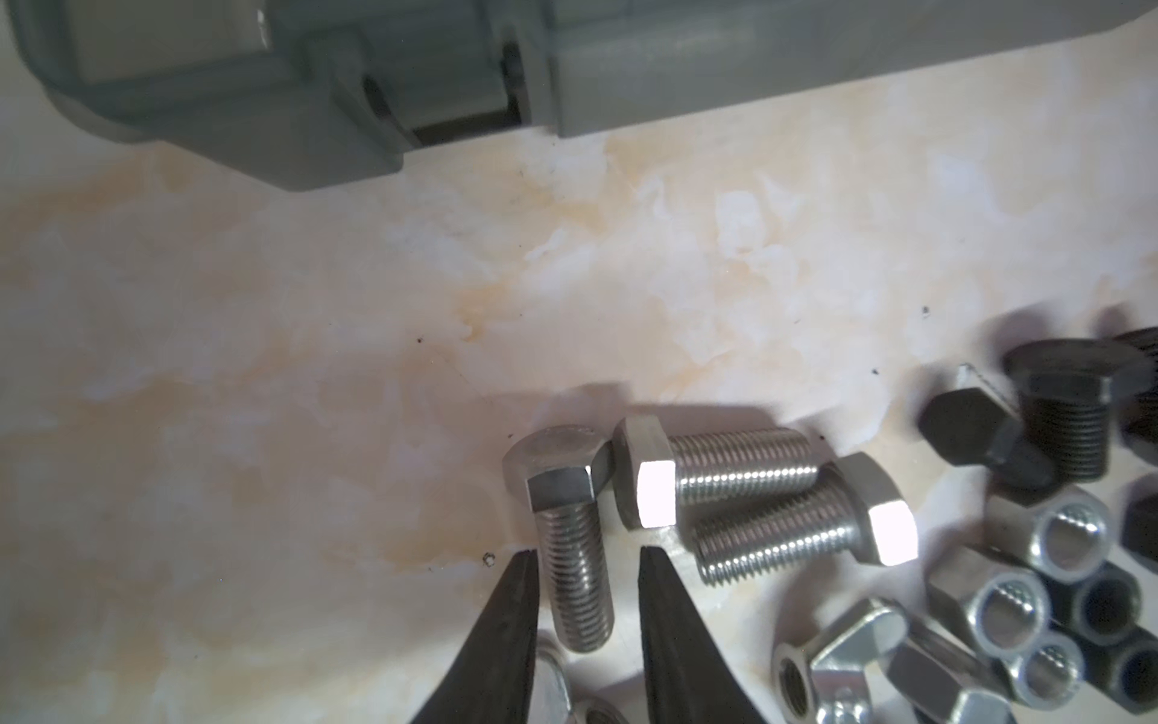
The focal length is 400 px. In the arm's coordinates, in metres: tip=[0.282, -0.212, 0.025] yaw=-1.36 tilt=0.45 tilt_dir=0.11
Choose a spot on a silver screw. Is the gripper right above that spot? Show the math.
Silver screw: at (573, 577)
Where the gripper would land: (580, 569)
Error right in the image ≈ -0.001 m
Error up in the image ≈ -0.002 m
Image right, in the arm's axes = (cos(yaw), sin(yaw)) = (cos(-1.36), sin(-1.36)) = (0.209, -0.978)
Image up, in the arm's axes = (-sin(yaw), cos(yaw)) = (0.978, 0.209)
Move = error right * image right + error up * image up = -0.001 * (0.209, -0.978) + (-0.002) * (0.978, 0.209) = (-0.002, 0.001) m
Target = tip + move = (0.282, -0.212) + (-0.002, 0.001) = (0.280, -0.211) m
Distance to move = sqrt((-0.002)^2 + 0.001^2) = 0.002 m
Lined up (within 0.02 m)? 0.002 < 0.02, so yes
